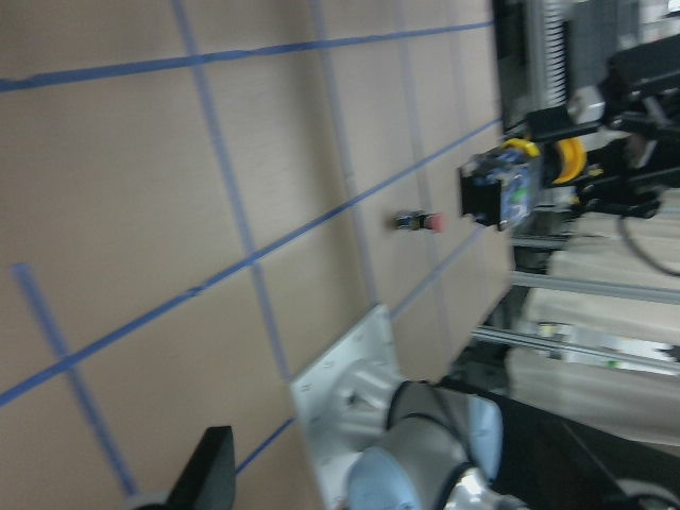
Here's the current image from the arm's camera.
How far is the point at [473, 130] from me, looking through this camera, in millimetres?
about 1111 millimetres
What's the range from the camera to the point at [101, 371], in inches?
about 19 inches
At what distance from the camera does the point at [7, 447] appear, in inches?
about 16 inches
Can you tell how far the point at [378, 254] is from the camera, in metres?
about 0.85 metres
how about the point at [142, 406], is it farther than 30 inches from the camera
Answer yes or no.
no
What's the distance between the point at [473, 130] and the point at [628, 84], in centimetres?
about 77 centimetres
